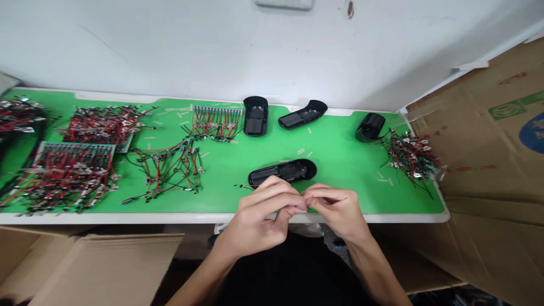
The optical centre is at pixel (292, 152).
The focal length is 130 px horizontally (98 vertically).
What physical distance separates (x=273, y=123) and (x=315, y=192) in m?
0.26

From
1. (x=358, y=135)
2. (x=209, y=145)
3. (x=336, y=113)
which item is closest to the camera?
(x=209, y=145)

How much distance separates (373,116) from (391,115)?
0.307ft

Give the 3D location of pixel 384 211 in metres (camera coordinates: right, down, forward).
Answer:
(0.198, 0.170, 0.290)

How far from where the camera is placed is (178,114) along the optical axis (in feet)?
1.13

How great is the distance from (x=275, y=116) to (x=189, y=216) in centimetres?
35.2

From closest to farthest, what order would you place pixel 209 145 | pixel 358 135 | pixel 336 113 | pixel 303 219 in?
pixel 303 219
pixel 209 145
pixel 358 135
pixel 336 113

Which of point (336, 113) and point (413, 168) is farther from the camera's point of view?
point (336, 113)

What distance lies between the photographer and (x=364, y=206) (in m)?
0.29

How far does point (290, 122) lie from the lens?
333 mm

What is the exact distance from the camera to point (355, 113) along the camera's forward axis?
0.41 meters

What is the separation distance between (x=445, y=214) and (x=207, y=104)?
67.9cm

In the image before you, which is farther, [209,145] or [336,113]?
[336,113]

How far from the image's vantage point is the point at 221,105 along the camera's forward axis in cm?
36.6

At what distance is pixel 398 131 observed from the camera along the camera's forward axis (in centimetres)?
38.2

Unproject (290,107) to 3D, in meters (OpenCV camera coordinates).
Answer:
(-0.008, -0.173, 0.394)

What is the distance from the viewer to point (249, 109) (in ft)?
1.14

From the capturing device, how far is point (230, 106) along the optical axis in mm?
371

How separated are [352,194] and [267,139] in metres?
0.24

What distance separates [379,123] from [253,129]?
33.3cm

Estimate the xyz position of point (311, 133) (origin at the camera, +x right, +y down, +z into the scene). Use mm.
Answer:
(48, -64, 360)

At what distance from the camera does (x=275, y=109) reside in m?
0.39
